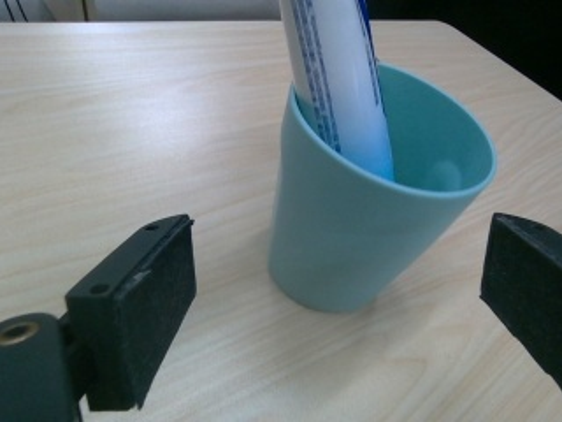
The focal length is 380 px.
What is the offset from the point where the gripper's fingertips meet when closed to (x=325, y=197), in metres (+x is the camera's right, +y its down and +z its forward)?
(0.000, -0.012, 0.024)

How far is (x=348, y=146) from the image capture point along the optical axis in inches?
5.52

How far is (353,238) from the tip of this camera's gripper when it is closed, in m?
0.034

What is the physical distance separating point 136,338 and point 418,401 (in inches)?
6.36

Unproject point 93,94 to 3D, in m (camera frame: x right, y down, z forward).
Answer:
(-0.132, -0.083, 0.276)

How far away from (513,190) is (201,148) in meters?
0.261

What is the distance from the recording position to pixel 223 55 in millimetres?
351

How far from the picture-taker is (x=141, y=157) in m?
0.246

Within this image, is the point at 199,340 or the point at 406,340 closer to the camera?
the point at 199,340

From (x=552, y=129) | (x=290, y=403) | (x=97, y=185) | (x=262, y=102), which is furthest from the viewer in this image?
(x=552, y=129)

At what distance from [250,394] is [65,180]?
0.156 meters

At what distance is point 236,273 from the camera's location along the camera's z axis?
0.206 metres

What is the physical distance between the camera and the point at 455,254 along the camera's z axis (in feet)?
0.824

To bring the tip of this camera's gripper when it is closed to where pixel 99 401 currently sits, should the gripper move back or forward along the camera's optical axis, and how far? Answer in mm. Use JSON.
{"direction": "back", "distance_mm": 44}

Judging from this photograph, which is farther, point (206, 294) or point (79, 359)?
point (206, 294)

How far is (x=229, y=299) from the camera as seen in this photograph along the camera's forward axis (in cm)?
19.5

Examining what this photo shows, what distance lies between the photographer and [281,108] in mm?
317

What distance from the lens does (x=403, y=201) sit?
0.123 m

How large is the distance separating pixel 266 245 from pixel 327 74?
0.117 metres

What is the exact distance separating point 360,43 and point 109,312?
112mm

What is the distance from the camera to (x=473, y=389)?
0.191m

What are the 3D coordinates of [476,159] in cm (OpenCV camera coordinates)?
(8.3, -2.2, 15.8)

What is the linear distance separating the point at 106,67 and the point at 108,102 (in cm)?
4.6

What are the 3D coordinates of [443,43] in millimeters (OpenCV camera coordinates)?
(222, -230, 508)

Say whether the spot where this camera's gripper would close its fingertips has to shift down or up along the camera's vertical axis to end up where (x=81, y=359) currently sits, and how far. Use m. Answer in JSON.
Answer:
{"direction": "down", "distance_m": 0.017}

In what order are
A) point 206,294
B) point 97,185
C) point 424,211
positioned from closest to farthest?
1. point 424,211
2. point 206,294
3. point 97,185

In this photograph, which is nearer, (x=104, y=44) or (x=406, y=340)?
(x=406, y=340)
